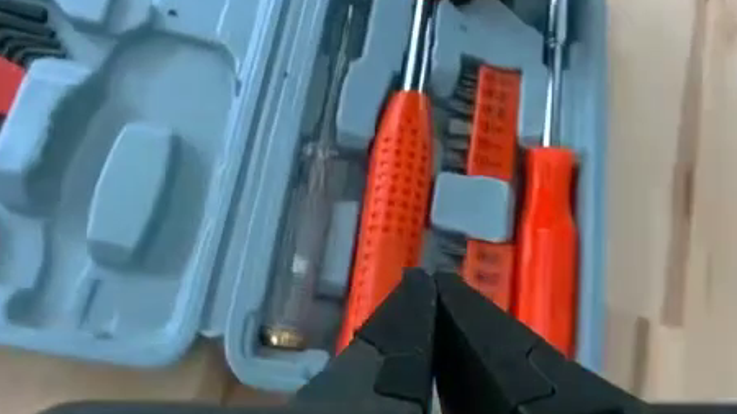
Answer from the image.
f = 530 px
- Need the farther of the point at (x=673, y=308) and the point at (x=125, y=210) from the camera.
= point at (x=673, y=308)
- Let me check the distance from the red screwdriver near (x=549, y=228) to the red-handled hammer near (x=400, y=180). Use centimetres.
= 5.7
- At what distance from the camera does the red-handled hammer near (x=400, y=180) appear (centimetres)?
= 18.8
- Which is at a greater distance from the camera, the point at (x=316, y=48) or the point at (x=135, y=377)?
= point at (x=316, y=48)
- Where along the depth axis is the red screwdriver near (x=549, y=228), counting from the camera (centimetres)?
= 19.0
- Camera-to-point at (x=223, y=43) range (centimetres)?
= 19.8
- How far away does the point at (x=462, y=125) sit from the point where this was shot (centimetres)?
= 20.7
